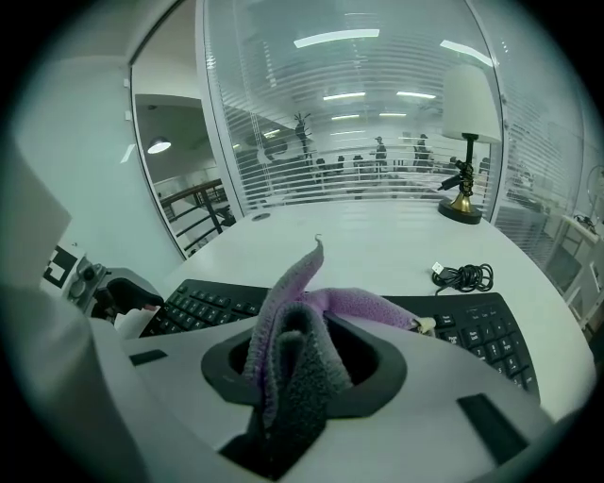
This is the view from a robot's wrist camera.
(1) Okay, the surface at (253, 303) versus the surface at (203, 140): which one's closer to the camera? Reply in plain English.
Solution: Of the surface at (253, 303) and the surface at (203, 140), the shallower in depth is the surface at (253, 303).
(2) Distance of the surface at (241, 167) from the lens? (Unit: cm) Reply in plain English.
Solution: The distance between the lens and the surface at (241, 167) is 51.9 cm.
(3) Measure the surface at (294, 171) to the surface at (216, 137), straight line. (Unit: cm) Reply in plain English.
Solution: A straight line from the surface at (294, 171) to the surface at (216, 137) would be 36.4 cm long.
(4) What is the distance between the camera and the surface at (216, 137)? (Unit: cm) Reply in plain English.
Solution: The distance between the lens and the surface at (216, 137) is 44.2 cm.
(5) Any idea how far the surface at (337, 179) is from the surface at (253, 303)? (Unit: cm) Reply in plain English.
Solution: Straight-line distance, the surface at (337, 179) to the surface at (253, 303): 45.1 cm.
